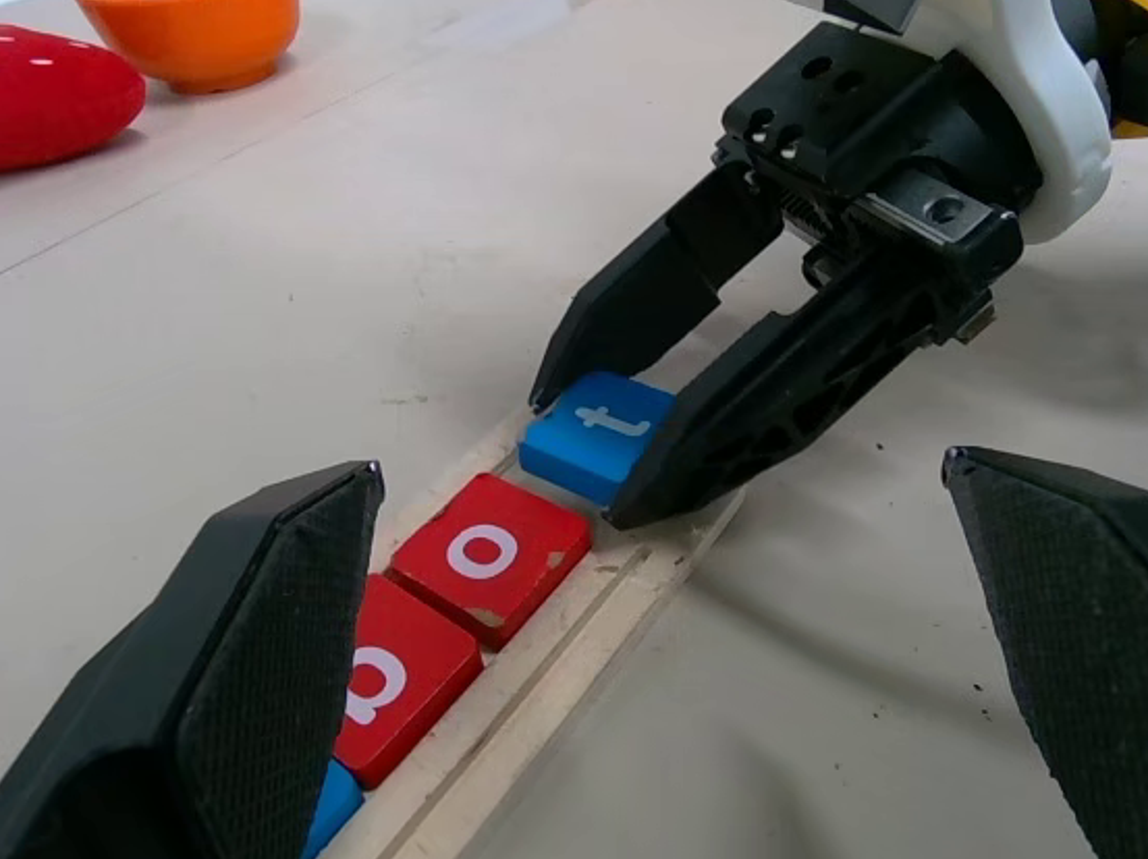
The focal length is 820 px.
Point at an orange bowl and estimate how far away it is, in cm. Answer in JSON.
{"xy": [216, 38], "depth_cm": 38.6}
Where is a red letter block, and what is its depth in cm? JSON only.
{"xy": [499, 550], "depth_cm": 16.5}
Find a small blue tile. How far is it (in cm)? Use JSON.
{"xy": [341, 795], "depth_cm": 12.9}
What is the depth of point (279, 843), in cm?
7.1
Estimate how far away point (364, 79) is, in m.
0.421
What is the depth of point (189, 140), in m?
0.372
